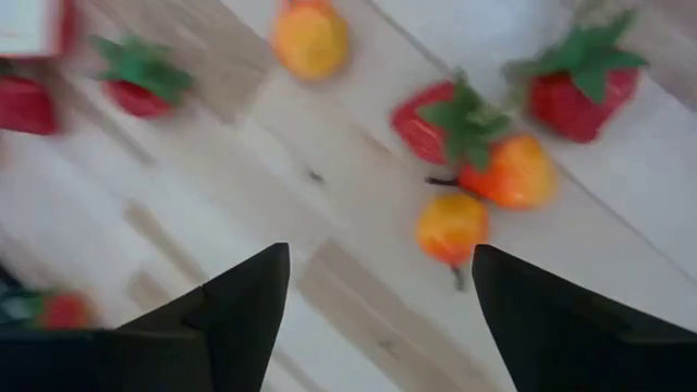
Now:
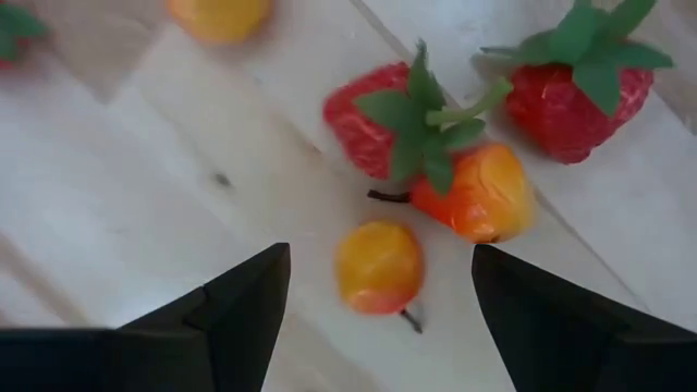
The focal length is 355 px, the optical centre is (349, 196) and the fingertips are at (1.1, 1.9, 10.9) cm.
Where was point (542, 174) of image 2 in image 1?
[565, 155]
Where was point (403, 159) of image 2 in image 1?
[453, 149]
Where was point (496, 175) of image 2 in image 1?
[522, 158]
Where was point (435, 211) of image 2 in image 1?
[478, 188]
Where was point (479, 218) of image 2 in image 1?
[512, 190]
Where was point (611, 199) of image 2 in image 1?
[624, 170]
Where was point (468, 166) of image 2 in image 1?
[501, 152]
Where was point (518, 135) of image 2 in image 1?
[542, 124]
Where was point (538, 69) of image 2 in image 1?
[547, 76]
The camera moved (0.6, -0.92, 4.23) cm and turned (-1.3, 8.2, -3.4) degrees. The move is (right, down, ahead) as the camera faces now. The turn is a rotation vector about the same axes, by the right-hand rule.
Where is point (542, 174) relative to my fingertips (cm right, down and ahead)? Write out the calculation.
Same point in image 1: (565, 155)
Lens distortion: small
Without the rotation = (565, 155) rotated by (1.3, -8.2, 3.4) degrees = (503, 161)
Parallax in x = 503 - 542 = -39 px
Pixels from centre = 503 - 349 = 154 px
Depth = (focal length * move right - pixels from centre * move ahead) / parallax = (355 * 0.6 - 154 * 4.23) / (-39) = (213 - 651.42) / (-39) = -438.42 / (-39) = 11.2 cm
Right of the camera = (x - centre x) * depth / focal length = (542 - 349) * 11.2 / 355 = 6.1 cm
Down from the camera = (y - centre y) * depth / focal length = (174 - 196) * 11.2 / 355 = -0.7 cm
From the fingertips = (right, down, depth) - fingertips = (6.1, -0.7, 11.2) - (1.1, 1.9, 10.9) = (5.0, -2.6, 0.3) cm
Is that point where the fingertips would close? no
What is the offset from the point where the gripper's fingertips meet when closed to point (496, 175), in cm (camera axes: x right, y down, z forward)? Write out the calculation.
Same point in image 1: (522, 158)
Lens distortion: small
Without the rotation = (522, 158) rotated by (1.3, -8.2, 3.4) degrees = (465, 161)
Parallax in x = 465 - 496 = -31 px
Pixels from centre = 465 - 349 = 116 px
Depth = (focal length * move right - pixels from centre * move ahead) / parallax = (355 * 0.6 - 116 * 4.23) / (-31) = (213 - 490.68) / (-31) = -277.68 / (-31) = 9.0 cm
Right of the camera = (x - centre x) * depth / focal length = (496 - 349) * 9.0 / 355 = 3.7 cm
Down from the camera = (y - centre y) * depth / focal length = (175 - 196) * 9.0 / 355 = -0.5 cm
From the fingertips = (right, down, depth) - fingertips = (3.7, -0.5, 9.0) - (1.1, 1.9, 10.9) = (2.6, -2.4, -1.9) cm
Is that point where the fingertips would close? no
